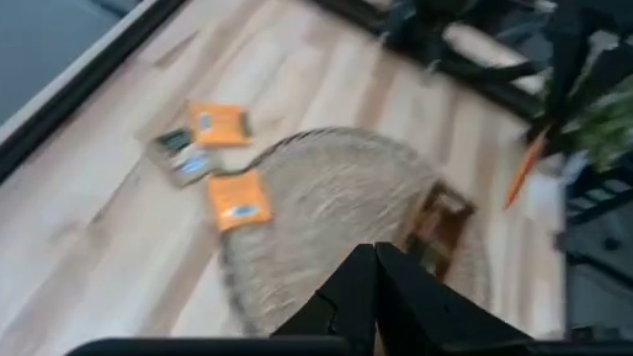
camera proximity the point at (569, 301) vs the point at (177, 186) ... the point at (177, 186)
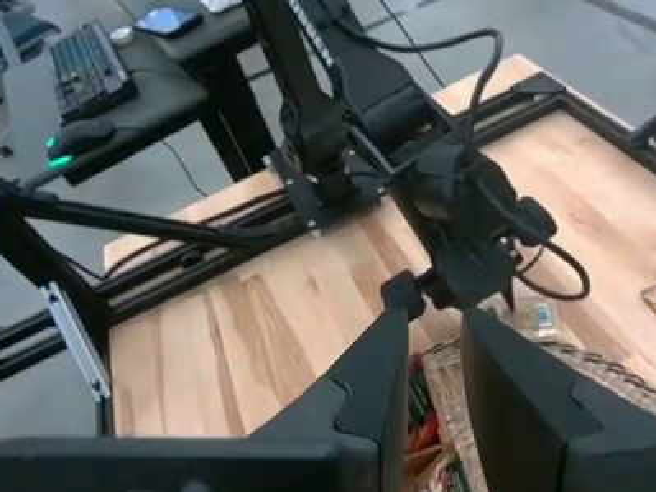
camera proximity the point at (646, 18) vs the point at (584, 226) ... the point at (584, 226)
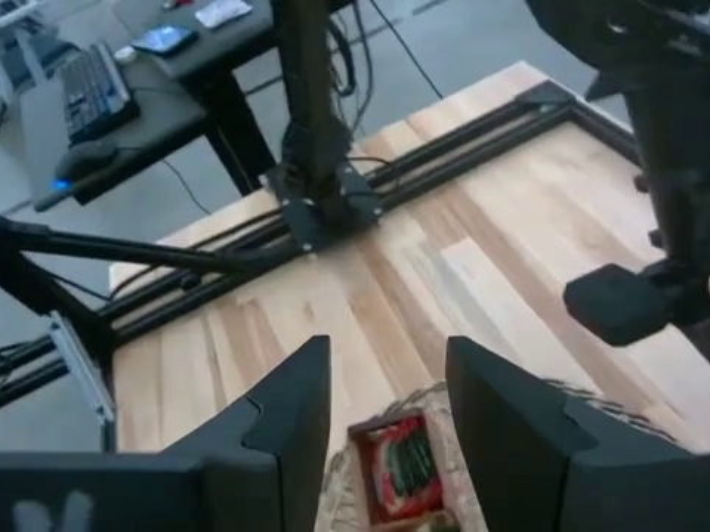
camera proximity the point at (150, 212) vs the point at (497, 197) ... the point at (497, 197)
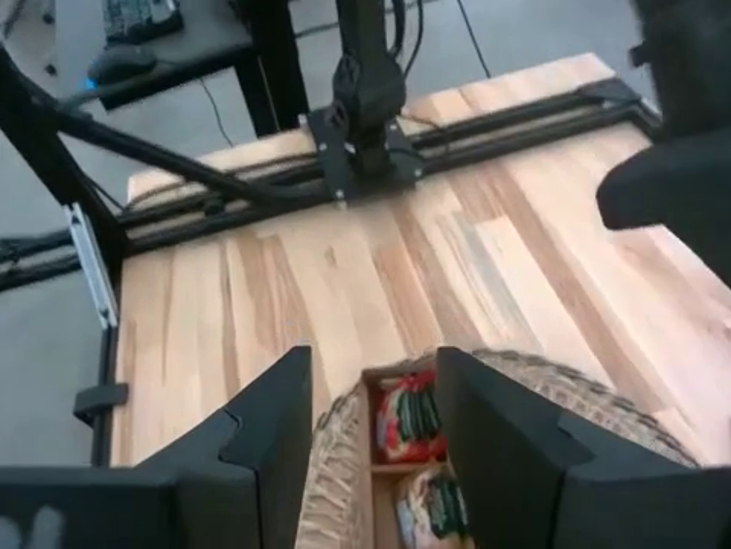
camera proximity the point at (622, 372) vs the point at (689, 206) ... the point at (689, 206)
